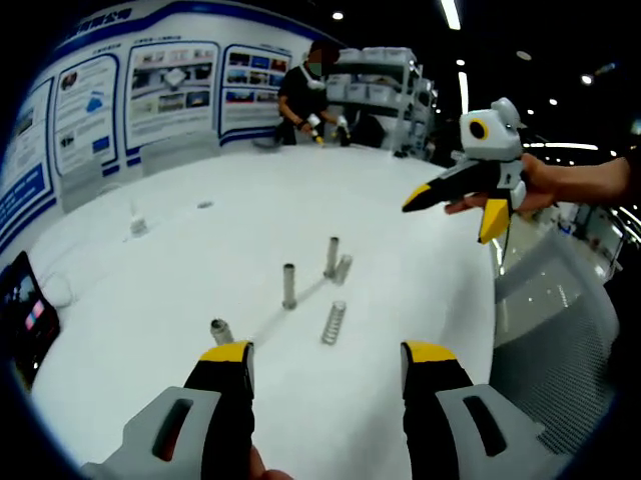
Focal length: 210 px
Question: Need the closer of the spot at pixel 429,99 and the loose spring located at 333,322 to the camera.
Answer: loose spring located at 333,322

Question: how about the spot at pixel 327,172, is it farther than 200 cm from the camera
Write 1 for yes and 0 for no.
Answer: 0

Question: Estimate how far from the lens the spot at pixel 265,372 is. In cm, please. No need to be exact. Leave out the unit.
Answer: 16

